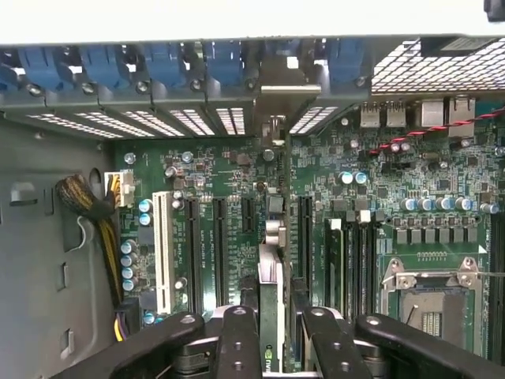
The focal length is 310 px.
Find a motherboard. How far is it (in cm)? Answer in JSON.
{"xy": [384, 232], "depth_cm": 22.9}
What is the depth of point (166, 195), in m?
0.21
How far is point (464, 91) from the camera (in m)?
0.19
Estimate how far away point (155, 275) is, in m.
0.23
